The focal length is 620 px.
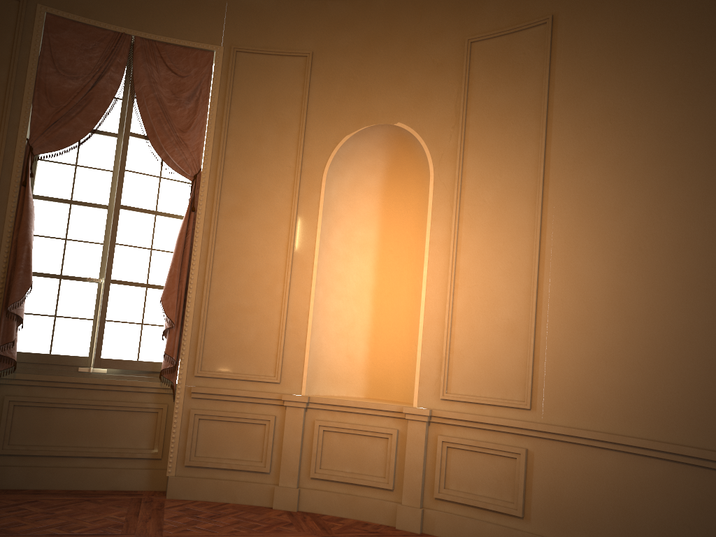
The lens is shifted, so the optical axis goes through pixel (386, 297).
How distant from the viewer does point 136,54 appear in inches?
202

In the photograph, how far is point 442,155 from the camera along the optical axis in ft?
15.9

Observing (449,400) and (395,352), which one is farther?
(395,352)

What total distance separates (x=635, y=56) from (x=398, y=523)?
3.58m

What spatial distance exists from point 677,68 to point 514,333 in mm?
1931

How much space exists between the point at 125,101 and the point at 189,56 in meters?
0.66

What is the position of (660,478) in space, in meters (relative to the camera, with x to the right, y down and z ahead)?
(1.53, 1.02, 3.47)

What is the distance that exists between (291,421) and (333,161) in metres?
2.17

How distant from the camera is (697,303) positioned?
11.2 ft

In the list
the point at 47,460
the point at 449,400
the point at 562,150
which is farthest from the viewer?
the point at 47,460

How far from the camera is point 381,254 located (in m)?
5.43

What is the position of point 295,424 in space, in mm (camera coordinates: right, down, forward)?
(-722, 1010, 4904)

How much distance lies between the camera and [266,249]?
16.9ft

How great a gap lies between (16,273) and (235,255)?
1.59 meters

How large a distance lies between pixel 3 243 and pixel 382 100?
123 inches

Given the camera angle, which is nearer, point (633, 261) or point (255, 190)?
point (633, 261)

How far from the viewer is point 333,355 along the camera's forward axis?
5259 millimetres

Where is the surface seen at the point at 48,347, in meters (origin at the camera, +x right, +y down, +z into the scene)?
(-2.70, 0.41, 4.96)

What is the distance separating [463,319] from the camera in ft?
15.0

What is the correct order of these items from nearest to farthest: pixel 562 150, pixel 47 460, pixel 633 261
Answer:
pixel 633 261 → pixel 562 150 → pixel 47 460

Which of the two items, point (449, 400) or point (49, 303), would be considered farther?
point (49, 303)

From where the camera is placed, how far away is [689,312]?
345 cm

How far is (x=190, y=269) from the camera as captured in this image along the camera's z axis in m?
5.09
